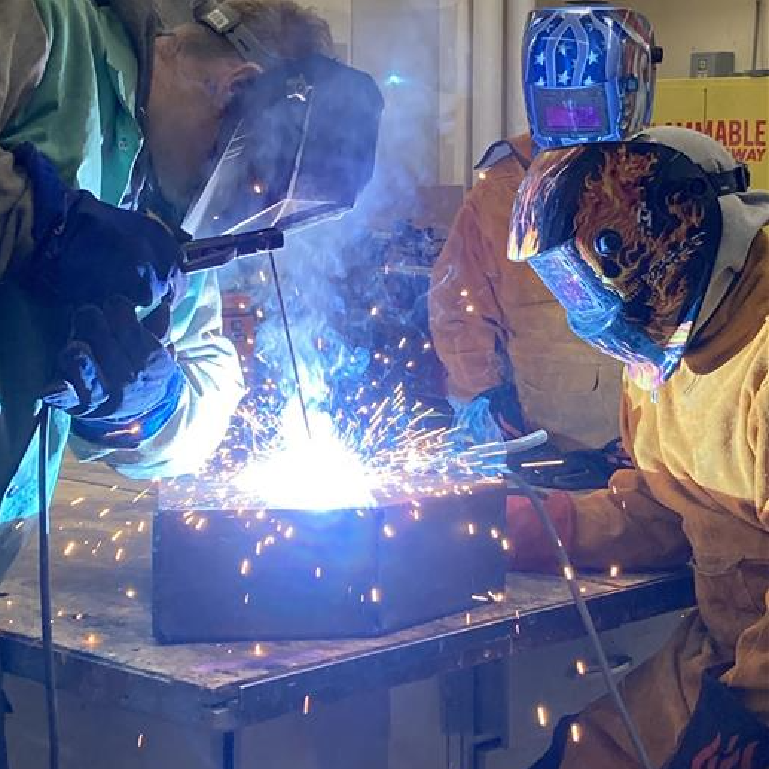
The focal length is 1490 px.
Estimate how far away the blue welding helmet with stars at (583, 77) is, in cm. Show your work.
Edge pixels: (591, 3), (591, 143)
Actual span ≈ 27.9 cm
Span in the image = 143 - 3 = 140 px
Depth = focal length · actual span / span in the image = 1490 · 27.9 / 140 = 296.9 cm
